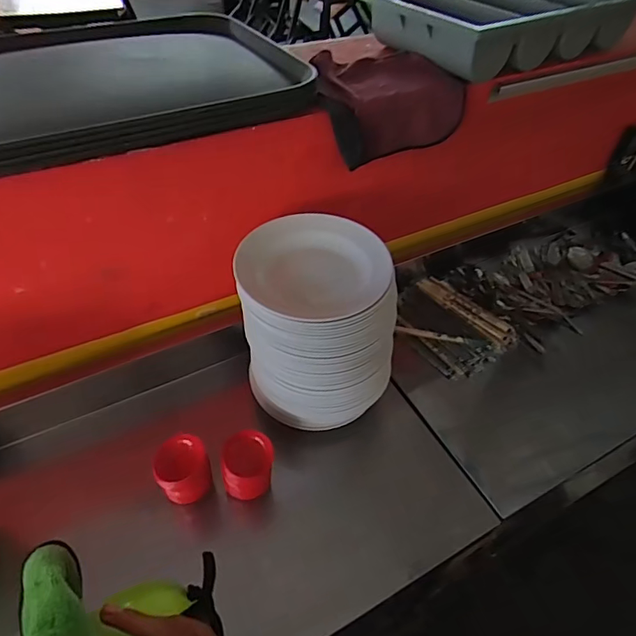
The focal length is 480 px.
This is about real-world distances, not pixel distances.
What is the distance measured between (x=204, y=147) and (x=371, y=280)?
0.300m

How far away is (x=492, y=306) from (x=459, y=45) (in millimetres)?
504

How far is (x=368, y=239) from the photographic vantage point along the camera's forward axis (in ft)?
2.363

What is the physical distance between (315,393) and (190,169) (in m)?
0.369

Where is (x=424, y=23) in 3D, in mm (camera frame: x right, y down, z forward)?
(175, -480, 791)

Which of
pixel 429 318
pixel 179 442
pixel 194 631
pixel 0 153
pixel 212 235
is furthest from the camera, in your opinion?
pixel 429 318

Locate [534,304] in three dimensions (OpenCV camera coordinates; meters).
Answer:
(0.453, -0.027, 1.016)

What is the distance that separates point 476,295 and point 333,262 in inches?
17.80

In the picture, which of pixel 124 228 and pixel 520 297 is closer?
pixel 124 228

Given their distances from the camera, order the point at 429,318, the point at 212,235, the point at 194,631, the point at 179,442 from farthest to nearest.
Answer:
the point at 429,318
the point at 212,235
the point at 179,442
the point at 194,631

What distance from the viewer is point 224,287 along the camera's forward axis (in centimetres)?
79.1

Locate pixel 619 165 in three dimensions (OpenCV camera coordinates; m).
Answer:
(0.758, -0.383, 1.217)

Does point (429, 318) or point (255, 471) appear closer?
point (255, 471)

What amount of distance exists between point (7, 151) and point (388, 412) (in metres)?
0.695

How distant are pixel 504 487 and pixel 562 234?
0.745 meters

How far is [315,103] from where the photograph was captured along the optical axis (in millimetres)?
714

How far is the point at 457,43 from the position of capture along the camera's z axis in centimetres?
75.3

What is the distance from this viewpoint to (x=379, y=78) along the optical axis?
0.797 metres

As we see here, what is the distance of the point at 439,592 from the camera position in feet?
4.319

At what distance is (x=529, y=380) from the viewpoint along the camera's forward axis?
1028mm

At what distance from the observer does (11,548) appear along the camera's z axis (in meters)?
0.769

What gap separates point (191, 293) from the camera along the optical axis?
78.6cm

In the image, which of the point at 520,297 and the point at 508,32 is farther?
the point at 520,297
